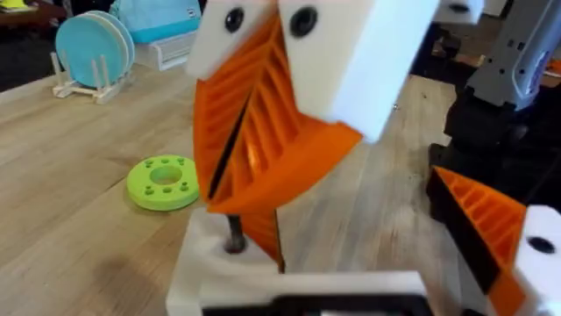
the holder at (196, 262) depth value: 4 inches
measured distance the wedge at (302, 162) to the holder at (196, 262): 2 inches
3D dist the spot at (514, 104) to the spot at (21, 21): 63 inches
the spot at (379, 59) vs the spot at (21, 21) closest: the spot at (379, 59)
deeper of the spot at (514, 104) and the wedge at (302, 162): the spot at (514, 104)
